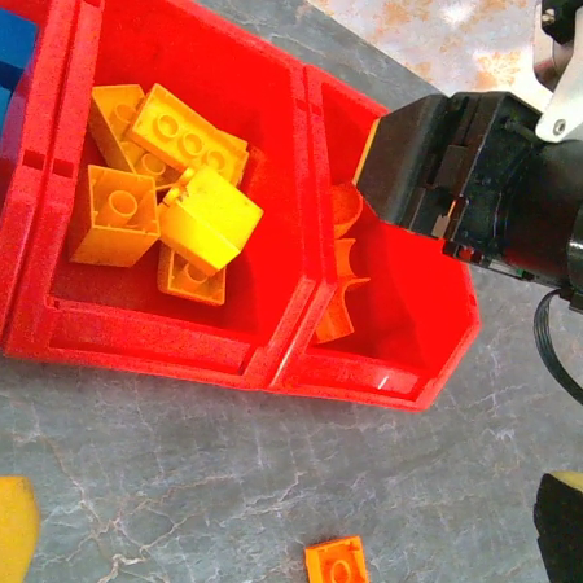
Question: For a two-finger grasp, how wide is the yellow lego at column 209, row 219 in millimeters?
Answer: About 43 millimeters.

Question: Tell me the distance from the viewpoint to the orange square brick. (Unit: millimeters)
Answer: About 270 millimeters.

Question: What's the camera depth reading for the yellow lego at column 209, row 219 in millimeters?
Answer: About 238 millimeters.

